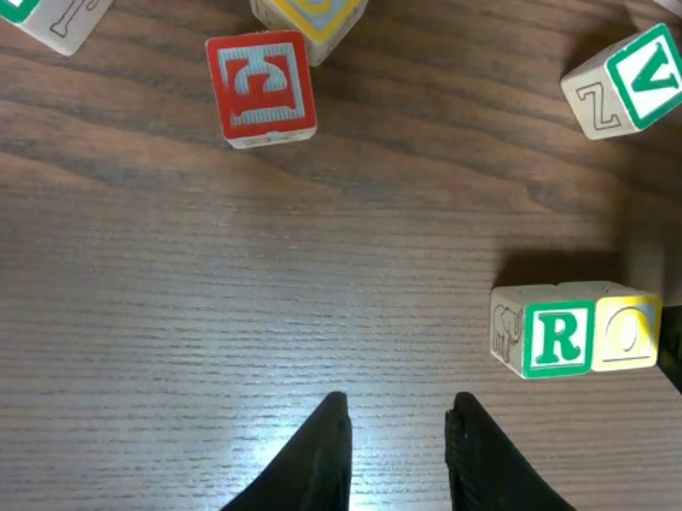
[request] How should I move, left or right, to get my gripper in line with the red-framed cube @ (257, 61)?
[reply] Left.
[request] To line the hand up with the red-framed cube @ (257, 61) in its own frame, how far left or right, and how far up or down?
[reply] 41 mm to the left and 64 mm up.
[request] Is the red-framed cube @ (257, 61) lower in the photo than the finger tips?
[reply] No.
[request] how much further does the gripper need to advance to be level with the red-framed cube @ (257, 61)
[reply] About 79 mm.
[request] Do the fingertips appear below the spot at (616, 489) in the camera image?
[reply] No.
